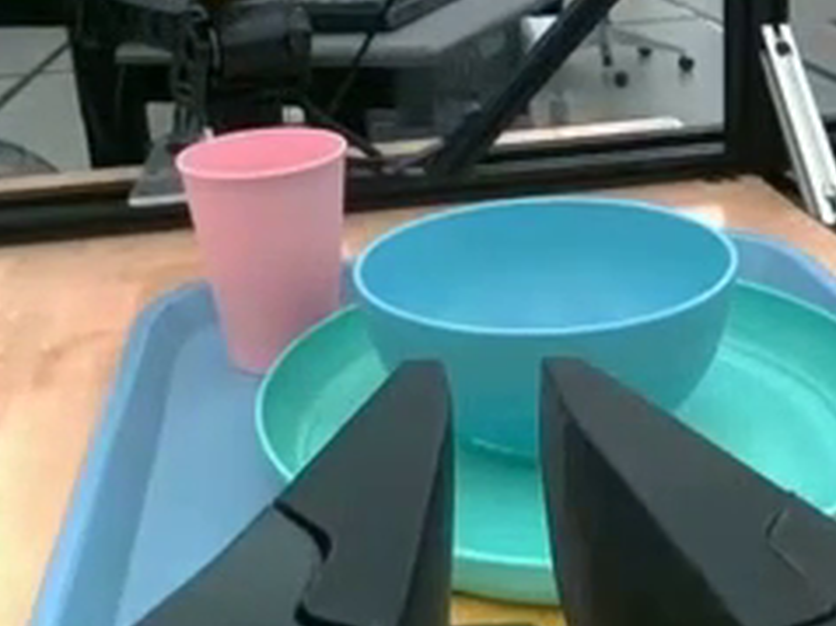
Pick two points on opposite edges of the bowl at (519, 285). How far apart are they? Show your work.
Actual size ≈ 12.8 cm
Opposite edges: (369, 328), (722, 328)
Apparent size = 722 - 369 = 353 px
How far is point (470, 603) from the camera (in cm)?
36.4
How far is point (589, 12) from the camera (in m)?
0.776
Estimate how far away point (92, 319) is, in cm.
66.2
